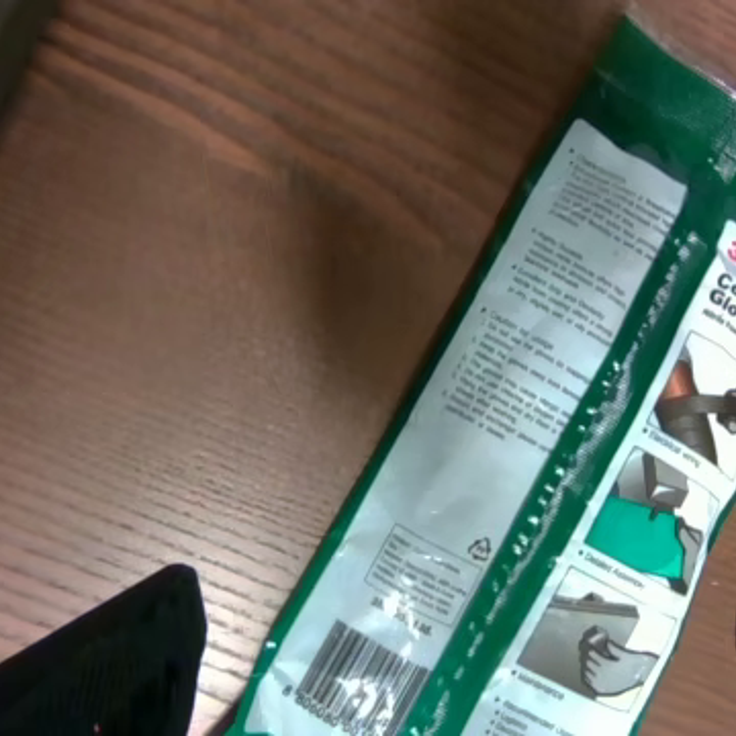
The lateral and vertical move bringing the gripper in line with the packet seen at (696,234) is 8 cm to the right and 1 cm up.
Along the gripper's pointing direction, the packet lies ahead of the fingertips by 17 cm.
